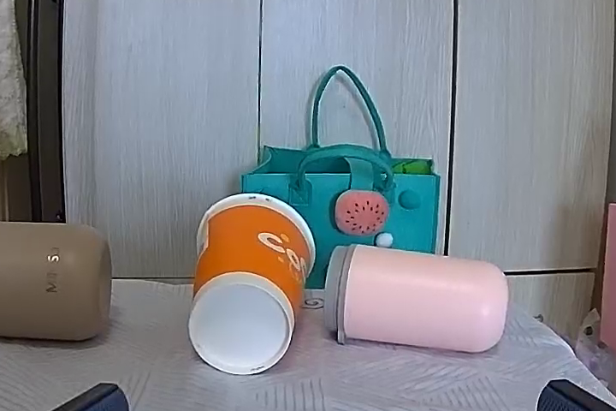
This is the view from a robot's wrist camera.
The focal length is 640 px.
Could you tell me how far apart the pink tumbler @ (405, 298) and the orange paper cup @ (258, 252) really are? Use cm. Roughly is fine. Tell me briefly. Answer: Approximately 10cm.
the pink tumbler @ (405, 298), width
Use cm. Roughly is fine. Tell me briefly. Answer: Maybe 6cm.
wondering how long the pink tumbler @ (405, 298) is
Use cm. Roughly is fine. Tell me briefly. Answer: Probably 12cm.
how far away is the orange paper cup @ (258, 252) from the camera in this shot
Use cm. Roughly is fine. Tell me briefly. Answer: Looks like 39cm.
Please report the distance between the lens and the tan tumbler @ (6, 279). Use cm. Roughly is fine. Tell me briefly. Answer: Roughly 35cm.
